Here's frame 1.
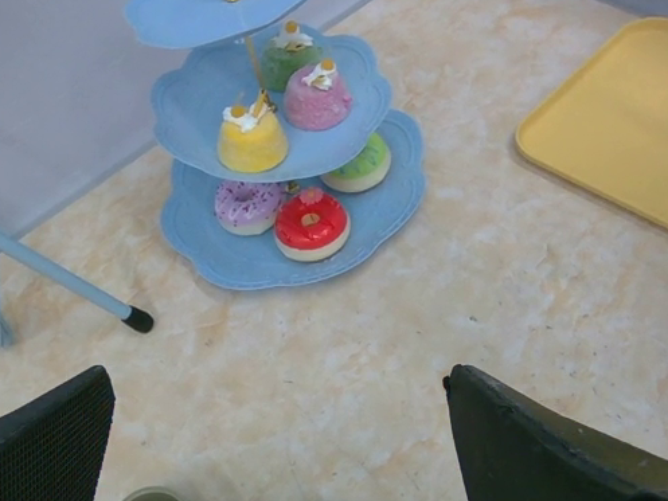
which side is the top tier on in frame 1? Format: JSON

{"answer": "left"}

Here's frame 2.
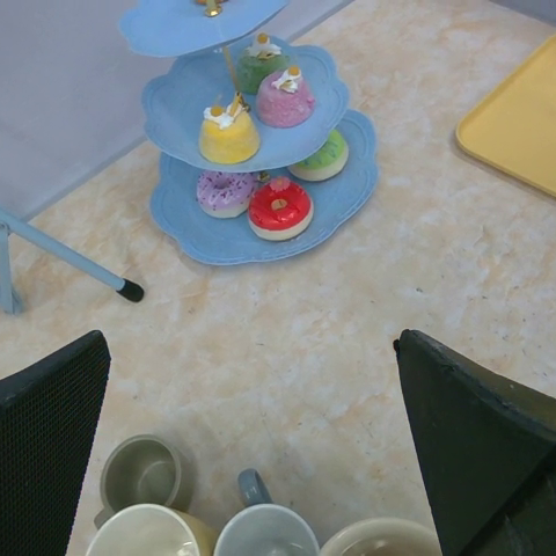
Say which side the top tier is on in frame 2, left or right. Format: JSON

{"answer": "left"}

